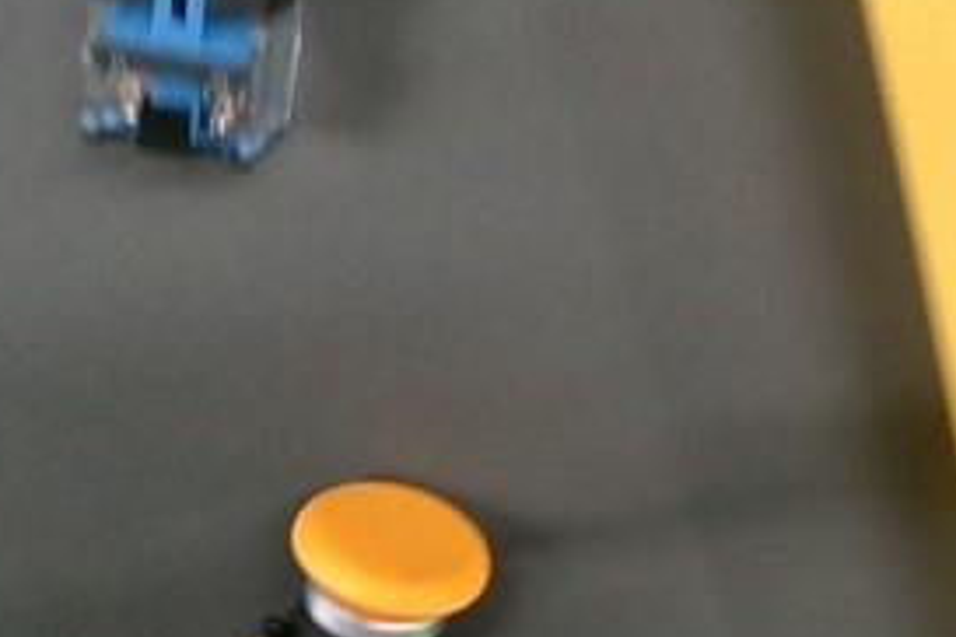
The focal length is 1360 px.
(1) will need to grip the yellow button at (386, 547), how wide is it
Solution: 3.9 centimetres
